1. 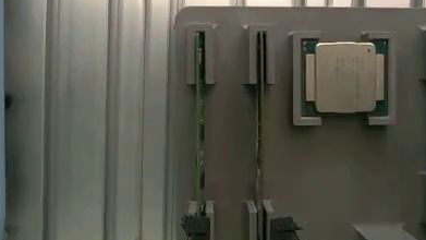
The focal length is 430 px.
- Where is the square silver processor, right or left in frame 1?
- Right
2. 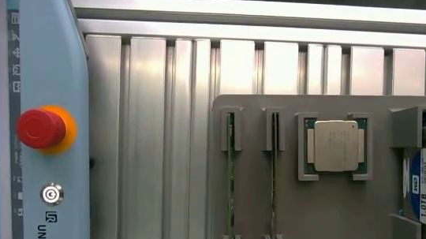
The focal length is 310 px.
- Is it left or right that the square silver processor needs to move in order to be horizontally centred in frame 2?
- Left
